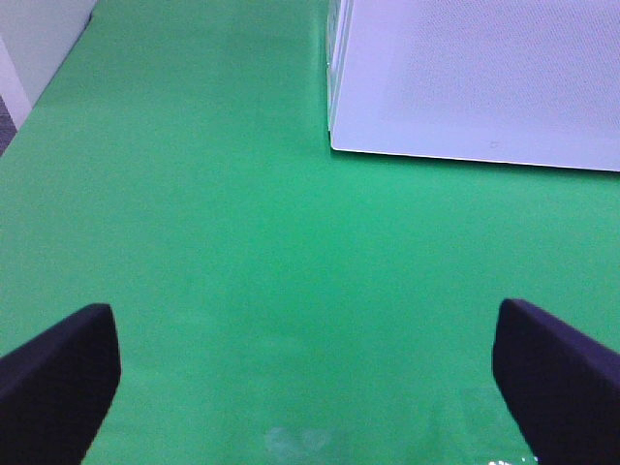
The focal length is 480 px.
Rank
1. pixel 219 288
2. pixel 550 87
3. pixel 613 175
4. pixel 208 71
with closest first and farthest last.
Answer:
1. pixel 219 288
2. pixel 550 87
3. pixel 613 175
4. pixel 208 71

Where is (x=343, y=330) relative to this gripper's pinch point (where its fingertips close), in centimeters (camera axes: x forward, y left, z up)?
(26.7, -2.9, -6.5)

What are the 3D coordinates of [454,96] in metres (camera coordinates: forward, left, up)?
(0.461, -0.141, 0.110)

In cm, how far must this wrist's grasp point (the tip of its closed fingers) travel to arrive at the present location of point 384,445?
25.4

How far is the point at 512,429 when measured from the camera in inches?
13.64

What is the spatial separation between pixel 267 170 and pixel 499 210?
0.240 metres

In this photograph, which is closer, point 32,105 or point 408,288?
point 408,288

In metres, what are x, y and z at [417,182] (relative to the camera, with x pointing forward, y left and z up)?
(0.505, -0.115, 0.030)

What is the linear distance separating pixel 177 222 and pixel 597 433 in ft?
1.327

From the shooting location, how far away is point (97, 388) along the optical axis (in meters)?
0.109

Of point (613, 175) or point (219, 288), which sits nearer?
point (219, 288)

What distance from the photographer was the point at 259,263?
42.4 cm

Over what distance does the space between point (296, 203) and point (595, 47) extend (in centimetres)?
30.0

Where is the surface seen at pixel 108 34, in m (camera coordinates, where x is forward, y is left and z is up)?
(0.651, 0.269, 0.239)

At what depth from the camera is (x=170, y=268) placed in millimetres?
414

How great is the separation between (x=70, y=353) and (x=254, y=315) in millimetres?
299

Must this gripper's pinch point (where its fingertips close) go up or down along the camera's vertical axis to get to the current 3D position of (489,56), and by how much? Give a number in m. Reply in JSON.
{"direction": "up", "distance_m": 0.170}

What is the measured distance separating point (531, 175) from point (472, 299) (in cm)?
18.7

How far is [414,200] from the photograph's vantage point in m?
0.488

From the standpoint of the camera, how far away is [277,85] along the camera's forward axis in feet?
1.979

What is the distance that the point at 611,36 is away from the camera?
1.359 feet

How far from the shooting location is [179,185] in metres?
0.479

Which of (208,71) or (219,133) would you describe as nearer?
(219,133)

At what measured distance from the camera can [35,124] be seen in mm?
523

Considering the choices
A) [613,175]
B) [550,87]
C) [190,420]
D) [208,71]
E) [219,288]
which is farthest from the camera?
[208,71]

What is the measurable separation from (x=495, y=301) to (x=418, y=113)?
0.631 ft

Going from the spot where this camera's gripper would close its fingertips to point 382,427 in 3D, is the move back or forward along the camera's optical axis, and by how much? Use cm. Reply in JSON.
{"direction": "forward", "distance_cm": 21.9}
